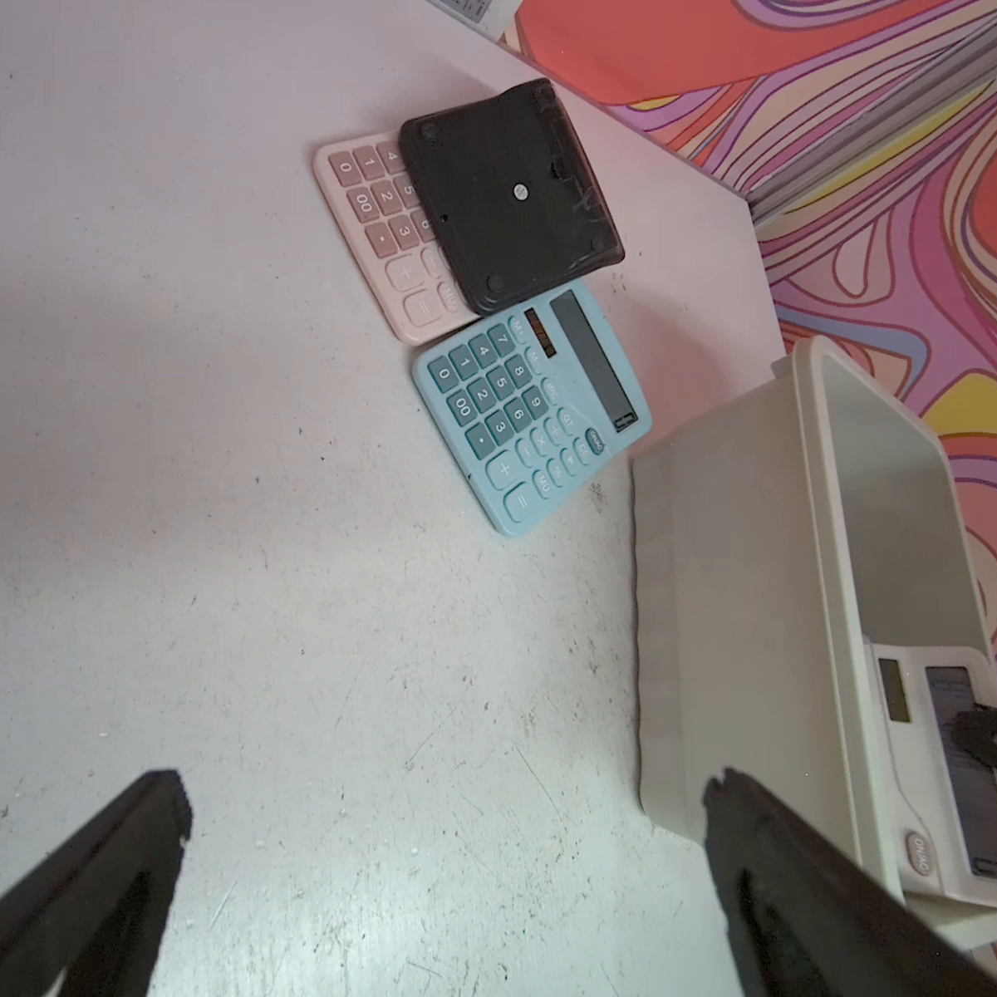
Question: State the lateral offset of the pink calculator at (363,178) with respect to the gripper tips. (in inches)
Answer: left by 1.8 inches

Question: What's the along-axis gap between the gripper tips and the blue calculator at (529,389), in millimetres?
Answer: 283 millimetres

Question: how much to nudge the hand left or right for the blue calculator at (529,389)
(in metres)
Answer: right by 0.058 metres

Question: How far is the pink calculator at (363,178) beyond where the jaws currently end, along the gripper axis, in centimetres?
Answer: 31.4 centimetres

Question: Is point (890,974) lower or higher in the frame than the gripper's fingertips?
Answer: lower

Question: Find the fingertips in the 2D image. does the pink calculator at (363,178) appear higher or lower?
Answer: higher

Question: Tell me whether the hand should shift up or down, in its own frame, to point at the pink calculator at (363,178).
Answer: up

